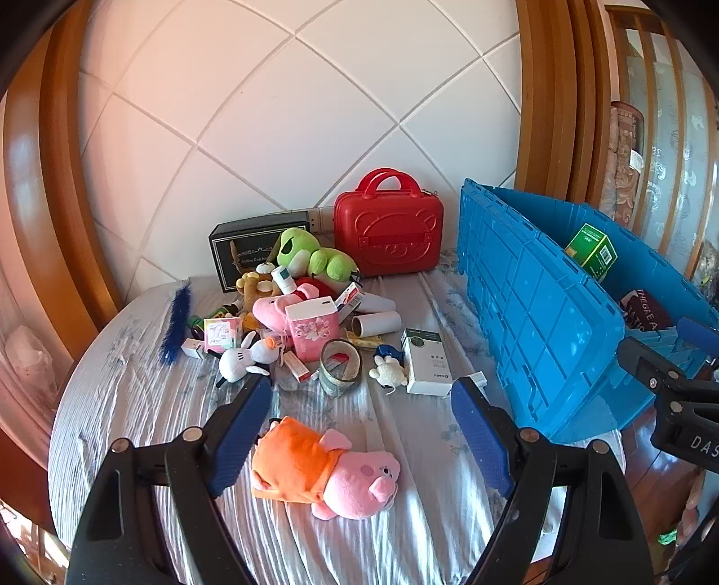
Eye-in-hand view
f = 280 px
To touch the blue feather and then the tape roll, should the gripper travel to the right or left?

right

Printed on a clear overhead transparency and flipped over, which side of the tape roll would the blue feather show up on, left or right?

right

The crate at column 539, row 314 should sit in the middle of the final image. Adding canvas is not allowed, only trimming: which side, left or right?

left

